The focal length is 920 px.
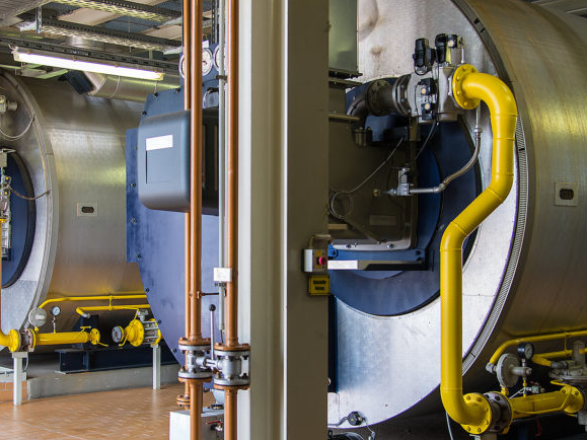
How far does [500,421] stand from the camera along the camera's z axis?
4915mm

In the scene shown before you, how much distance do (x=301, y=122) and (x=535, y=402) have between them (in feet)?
7.65

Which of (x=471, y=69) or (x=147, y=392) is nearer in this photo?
(x=471, y=69)

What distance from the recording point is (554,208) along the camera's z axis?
5.16m

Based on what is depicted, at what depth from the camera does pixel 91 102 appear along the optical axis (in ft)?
34.5

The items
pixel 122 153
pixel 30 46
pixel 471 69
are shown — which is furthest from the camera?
pixel 122 153

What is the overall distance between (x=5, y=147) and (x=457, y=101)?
21.0 ft

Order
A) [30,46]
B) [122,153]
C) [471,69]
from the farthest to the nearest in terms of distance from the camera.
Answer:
[122,153], [30,46], [471,69]

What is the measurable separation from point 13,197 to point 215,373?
7.04 m

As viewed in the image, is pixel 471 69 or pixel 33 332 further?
pixel 33 332

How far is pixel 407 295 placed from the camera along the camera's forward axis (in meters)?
5.47

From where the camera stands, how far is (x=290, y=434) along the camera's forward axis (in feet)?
12.2

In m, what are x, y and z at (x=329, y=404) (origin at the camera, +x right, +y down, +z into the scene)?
(0.23, 1.19, 5.92)

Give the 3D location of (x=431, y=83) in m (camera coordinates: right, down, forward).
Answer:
(0.75, -0.75, 5.11)

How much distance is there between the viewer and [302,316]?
150 inches

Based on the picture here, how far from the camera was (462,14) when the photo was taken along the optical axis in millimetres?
5315

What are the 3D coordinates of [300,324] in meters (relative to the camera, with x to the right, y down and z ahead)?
(0.03, 0.43, 3.80)

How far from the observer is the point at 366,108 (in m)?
5.40

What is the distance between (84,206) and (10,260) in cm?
104

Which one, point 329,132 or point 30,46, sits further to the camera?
point 30,46

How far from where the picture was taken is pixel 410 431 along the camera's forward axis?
6025mm

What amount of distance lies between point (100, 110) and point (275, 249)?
23.7 ft

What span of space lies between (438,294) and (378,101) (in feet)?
3.79
